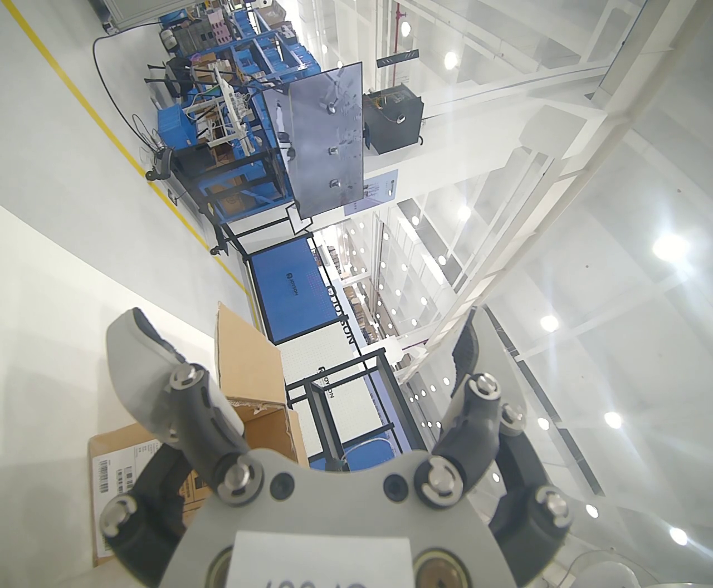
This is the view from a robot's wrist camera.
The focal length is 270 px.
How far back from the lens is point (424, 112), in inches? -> 133.3 inches.
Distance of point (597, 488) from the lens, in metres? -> 4.190 metres.
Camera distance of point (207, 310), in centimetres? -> 224.4 centimetres.
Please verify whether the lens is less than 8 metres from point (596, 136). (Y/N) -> Y.
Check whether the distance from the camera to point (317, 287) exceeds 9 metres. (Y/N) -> N.
